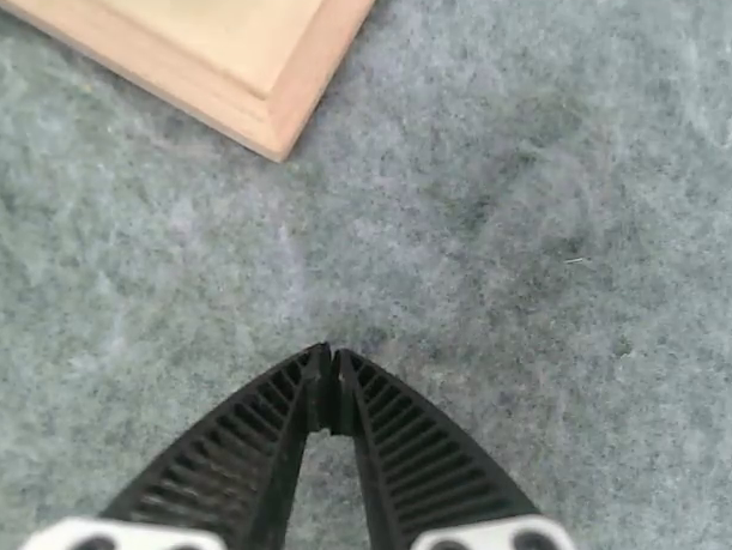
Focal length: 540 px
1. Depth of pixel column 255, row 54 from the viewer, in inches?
5.2 inches
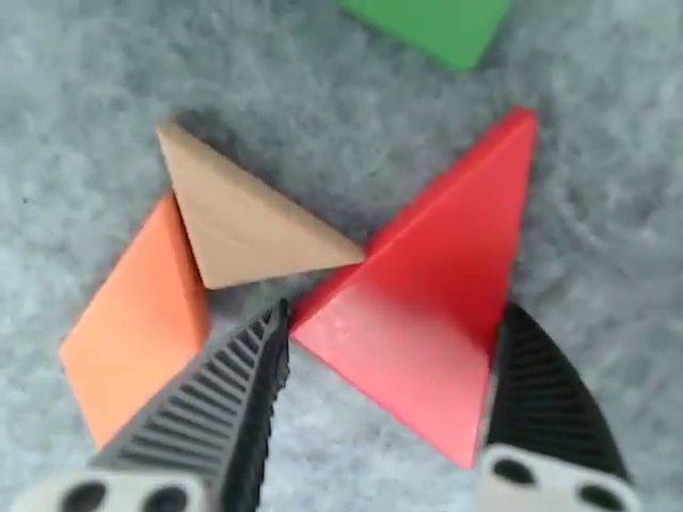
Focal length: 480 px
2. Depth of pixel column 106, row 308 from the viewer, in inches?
4.2 inches
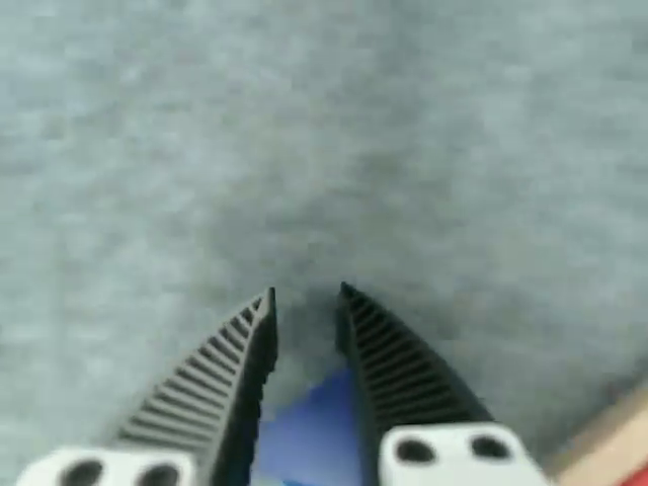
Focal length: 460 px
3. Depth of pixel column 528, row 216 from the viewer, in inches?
4.3 inches
